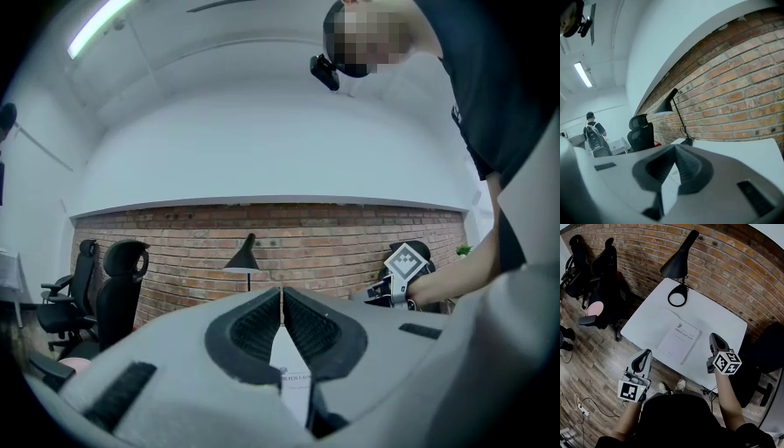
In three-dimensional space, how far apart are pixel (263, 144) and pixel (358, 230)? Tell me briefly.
Estimated: 82.6 cm.
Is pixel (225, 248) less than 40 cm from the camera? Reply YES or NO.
NO
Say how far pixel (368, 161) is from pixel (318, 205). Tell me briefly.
Roughly 48.9 cm in a straight line.
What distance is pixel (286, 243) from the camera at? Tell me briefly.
Somewhere near 73.7 cm.
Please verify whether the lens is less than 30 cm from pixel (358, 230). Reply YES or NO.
NO
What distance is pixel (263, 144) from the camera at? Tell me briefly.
Looks like 76.2 cm.
